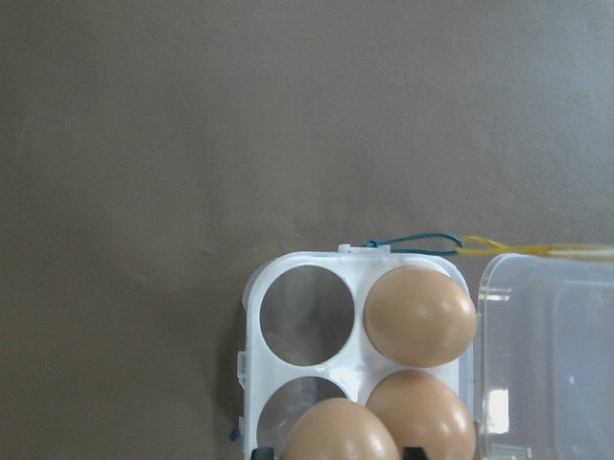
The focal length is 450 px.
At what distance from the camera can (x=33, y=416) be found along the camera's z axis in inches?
7.32

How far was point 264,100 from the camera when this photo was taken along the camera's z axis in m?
0.220

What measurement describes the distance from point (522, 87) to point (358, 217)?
0.132 m

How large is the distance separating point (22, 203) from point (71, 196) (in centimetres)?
1.9

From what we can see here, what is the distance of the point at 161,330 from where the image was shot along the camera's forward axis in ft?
0.661

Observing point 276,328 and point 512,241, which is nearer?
point 276,328

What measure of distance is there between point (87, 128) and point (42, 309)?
0.264ft

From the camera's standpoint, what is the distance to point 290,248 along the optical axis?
8.65 inches

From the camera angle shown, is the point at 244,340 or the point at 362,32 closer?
the point at 244,340

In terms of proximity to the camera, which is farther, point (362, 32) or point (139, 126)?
point (362, 32)

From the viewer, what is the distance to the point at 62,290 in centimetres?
19.1

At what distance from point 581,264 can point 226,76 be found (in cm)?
23.2

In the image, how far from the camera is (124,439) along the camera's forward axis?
19.5 cm

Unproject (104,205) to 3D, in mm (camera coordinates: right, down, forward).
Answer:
(-90, -12, 198)

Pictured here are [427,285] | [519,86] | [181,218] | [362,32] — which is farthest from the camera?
[519,86]

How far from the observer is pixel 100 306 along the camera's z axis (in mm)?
195

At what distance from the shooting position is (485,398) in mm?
244

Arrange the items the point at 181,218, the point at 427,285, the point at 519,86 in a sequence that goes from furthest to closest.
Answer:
the point at 519,86
the point at 181,218
the point at 427,285

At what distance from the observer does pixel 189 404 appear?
20.3cm

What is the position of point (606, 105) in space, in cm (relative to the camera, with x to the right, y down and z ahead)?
(19.0, -8.1, 28.2)

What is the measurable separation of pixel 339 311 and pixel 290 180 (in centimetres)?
7.0

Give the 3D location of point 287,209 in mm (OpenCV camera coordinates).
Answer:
(-10, -12, 221)

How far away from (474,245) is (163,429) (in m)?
0.184
